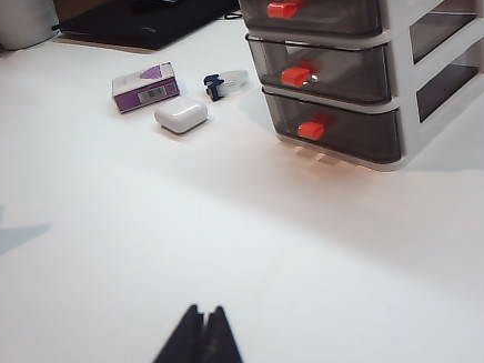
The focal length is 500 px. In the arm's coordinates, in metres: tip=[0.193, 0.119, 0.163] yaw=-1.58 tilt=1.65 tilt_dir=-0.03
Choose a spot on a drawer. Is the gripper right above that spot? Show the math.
Drawer: at (372, 20)
Spot straight below the gripper: below the picture
Gap right in the picture ~ 0.076 m
Gap up in the picture ~ 0.244 m
Picture right, in the arm's axes = (cos(yaw), sin(yaw)) = (cos(-1.58), sin(-1.58)) = (-0.009, -1.000)
Picture up, in the arm's axes = (-sin(yaw), cos(yaw)) = (1.000, -0.009)
Move = gap right * picture right + gap up * picture up = 0.076 * (-0.009, -1.000) + 0.244 * (1.000, -0.009) = (0.243, -0.078) m
Goal = tip + move = (0.193, 0.119) + (0.243, -0.078) = (0.436, 0.041) m
Length of the move = sqrt(0.243**2 + (-0.078)**2) = 0.255 m
Lined up (within 0.02 m)? 0.255 >= 0.02, so no
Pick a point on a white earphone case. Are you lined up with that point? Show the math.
White earphone case: at (182, 118)
Spot straight below the gripper: below the picture
Gap right in the picture ~ -0.097 m
Gap up in the picture ~ 0.382 m
Picture right, in the arm's axes = (cos(yaw), sin(yaw)) = (cos(-1.58), sin(-1.58)) = (-0.009, -1.000)
Picture up, in the arm's axes = (-sin(yaw), cos(yaw)) = (1.000, -0.009)
Move = gap right * picture right + gap up * picture up = -0.097 * (-0.009, -1.000) + 0.382 * (1.000, -0.009) = (0.383, 0.094) m
Goal = tip + move = (0.193, 0.119) + (0.383, 0.094) = (0.576, 0.213) m
Length of the move = sqrt(0.383**2 + 0.094**2) = 0.394 m
Lined up (within 0.02 m)? 0.394 >= 0.02, so no
